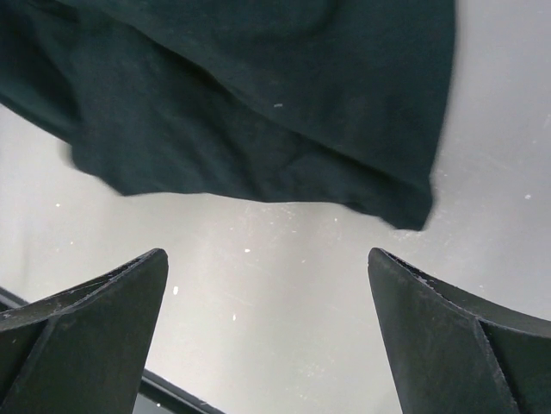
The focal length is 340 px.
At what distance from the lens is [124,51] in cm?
24.4

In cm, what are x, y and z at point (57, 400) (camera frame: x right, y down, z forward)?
(-4.8, 4.2, 7.4)

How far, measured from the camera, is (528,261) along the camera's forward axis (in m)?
0.231

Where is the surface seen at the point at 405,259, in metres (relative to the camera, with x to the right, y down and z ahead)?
(0.097, 0.037, 0.253)

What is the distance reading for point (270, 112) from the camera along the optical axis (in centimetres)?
23.0

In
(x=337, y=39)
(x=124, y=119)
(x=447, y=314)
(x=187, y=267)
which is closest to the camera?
(x=447, y=314)

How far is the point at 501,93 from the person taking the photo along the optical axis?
8.04 inches

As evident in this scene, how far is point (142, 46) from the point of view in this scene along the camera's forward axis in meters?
0.239

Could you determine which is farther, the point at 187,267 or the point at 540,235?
the point at 187,267

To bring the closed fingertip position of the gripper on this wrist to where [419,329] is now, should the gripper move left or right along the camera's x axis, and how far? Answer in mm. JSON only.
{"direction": "right", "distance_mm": 46}

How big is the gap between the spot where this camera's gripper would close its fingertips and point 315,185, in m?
0.102

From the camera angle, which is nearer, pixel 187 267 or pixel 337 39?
pixel 337 39

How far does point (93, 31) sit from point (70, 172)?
126 mm

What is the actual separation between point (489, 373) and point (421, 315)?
30 mm

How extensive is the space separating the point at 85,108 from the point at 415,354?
0.290m

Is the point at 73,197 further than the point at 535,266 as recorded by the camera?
Yes

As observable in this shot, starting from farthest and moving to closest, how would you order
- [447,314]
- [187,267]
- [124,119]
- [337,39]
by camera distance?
[187,267], [124,119], [337,39], [447,314]

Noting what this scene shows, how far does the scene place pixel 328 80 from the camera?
219 millimetres

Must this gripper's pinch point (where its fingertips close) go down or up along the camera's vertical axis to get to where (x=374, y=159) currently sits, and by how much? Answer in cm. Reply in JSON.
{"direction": "up", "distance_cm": 5.3}

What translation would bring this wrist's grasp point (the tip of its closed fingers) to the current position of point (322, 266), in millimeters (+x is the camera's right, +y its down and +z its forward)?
(42, 25, 123)

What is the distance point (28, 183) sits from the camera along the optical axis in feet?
1.067

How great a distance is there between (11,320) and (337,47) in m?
0.213

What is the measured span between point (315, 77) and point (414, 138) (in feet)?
0.250

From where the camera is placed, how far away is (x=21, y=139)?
0.311 metres

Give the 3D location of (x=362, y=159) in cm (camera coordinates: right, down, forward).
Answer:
(5.7, -3.4, 22.4)

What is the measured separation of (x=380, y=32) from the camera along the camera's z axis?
20.5cm

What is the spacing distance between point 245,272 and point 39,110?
8.45 inches
